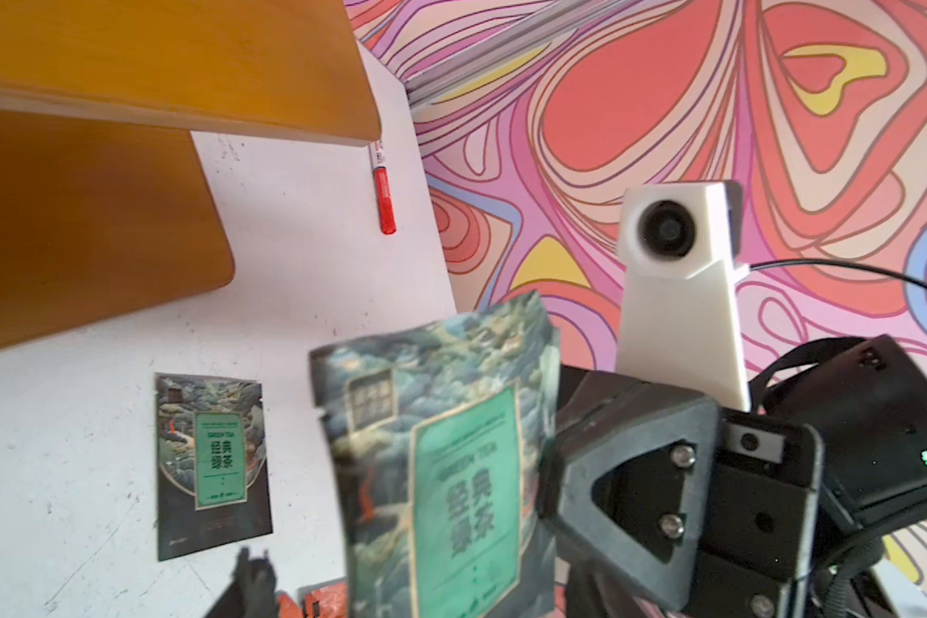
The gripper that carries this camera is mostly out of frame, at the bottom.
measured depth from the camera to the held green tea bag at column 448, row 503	11cm
